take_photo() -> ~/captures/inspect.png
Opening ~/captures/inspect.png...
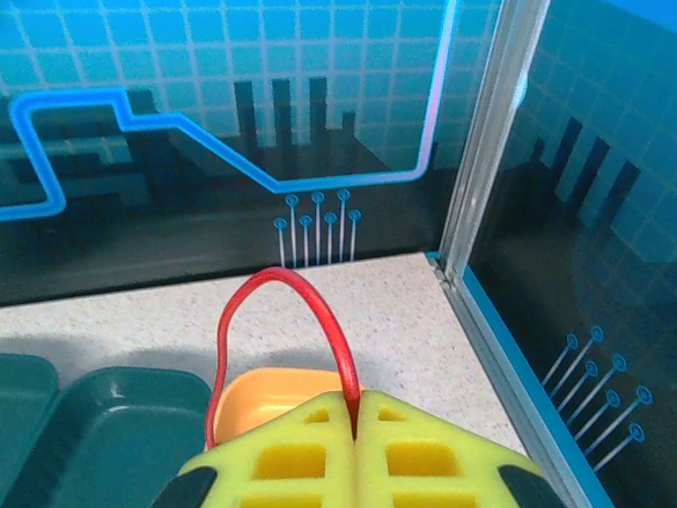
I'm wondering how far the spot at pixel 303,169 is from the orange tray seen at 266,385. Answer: 27.6 cm
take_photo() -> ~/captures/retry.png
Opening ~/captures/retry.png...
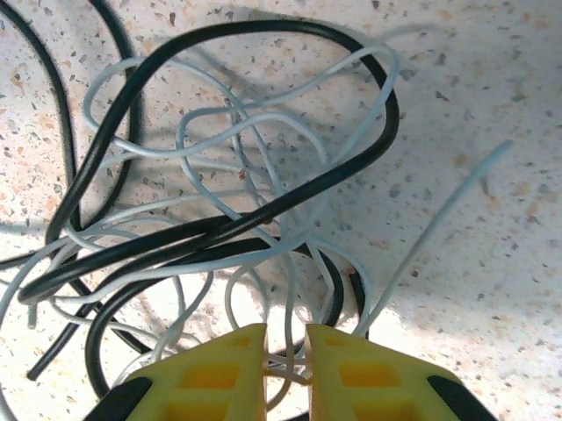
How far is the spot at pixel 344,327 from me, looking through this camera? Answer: 11.6 cm
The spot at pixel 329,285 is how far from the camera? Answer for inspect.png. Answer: 68.4 cm
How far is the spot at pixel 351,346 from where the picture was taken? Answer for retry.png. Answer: 7.6 cm
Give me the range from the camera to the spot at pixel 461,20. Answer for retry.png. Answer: 9.4 cm
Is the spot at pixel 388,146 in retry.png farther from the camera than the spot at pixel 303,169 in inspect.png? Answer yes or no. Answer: No
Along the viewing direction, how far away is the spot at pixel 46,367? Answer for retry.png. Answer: 13.5 cm
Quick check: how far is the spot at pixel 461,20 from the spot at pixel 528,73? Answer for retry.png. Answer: 2.4 cm
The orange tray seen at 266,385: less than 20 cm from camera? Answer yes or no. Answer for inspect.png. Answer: No
